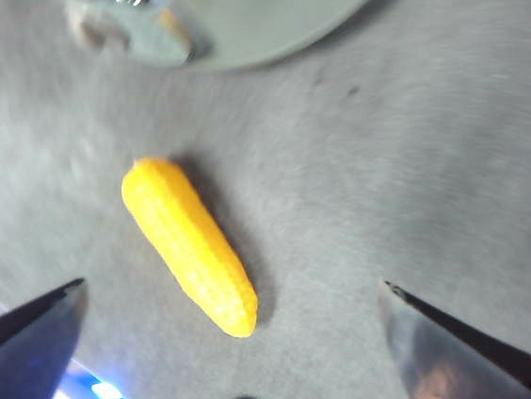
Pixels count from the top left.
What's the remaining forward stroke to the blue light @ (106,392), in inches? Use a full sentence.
The blue light @ (106,392) lies ahead of the gripper tips, along the gripper axis, by 5in.
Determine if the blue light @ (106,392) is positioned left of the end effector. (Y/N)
Y
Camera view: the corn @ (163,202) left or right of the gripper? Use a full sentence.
Relative to my fingers, the corn @ (163,202) is on my left.
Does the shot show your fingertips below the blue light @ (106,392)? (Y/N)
N.
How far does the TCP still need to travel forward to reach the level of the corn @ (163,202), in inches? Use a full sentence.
Moving straight along its axis, the tool tip reaches the level of the corn @ (163,202) after 5in.
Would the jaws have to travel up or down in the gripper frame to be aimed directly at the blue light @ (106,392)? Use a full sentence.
In the end effector's frame, the vertical direction toward the blue light @ (106,392) is down.
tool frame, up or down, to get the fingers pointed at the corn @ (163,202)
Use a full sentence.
For pointing at the corn @ (163,202), the required vertical shift in the gripper's frame is down.
